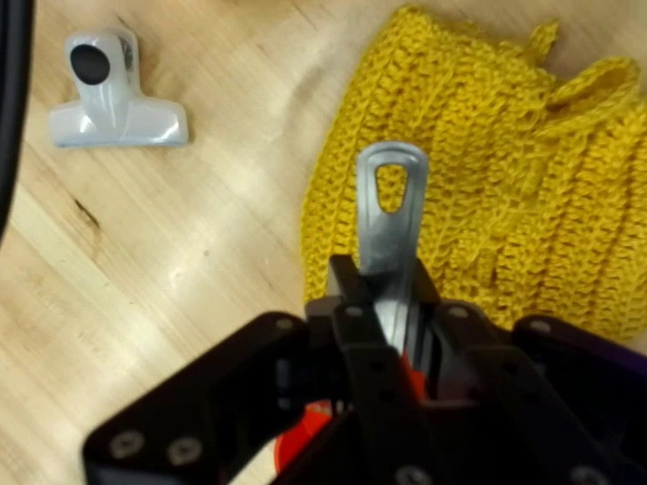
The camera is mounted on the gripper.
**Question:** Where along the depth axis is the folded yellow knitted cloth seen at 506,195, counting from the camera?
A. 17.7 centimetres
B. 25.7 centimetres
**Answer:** B

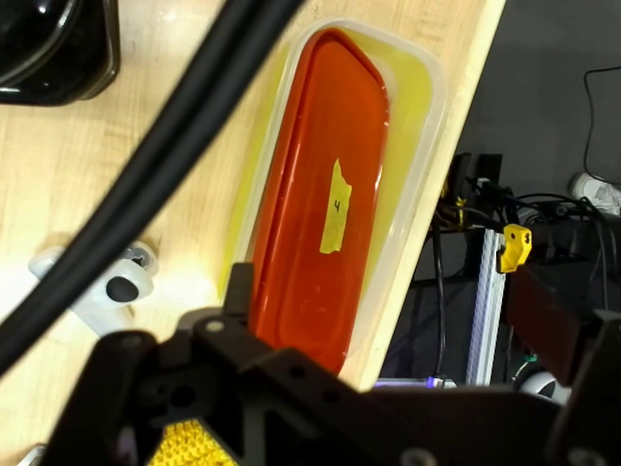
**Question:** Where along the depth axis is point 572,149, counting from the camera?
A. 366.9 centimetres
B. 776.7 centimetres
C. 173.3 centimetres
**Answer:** C

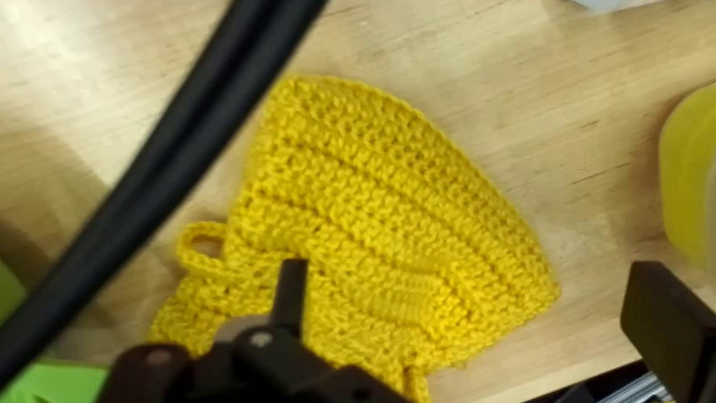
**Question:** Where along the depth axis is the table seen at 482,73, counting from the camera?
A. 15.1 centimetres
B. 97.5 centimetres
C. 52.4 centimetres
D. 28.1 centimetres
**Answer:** D

